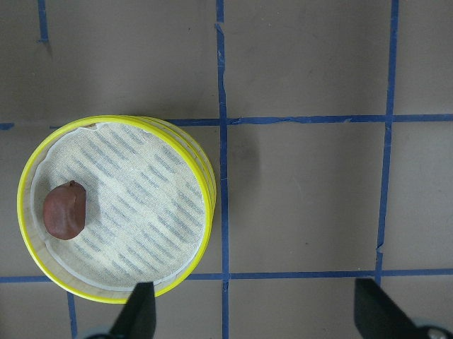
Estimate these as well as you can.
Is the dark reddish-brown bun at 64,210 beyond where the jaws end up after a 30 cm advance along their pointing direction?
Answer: Nope
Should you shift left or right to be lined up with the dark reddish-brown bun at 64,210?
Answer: left
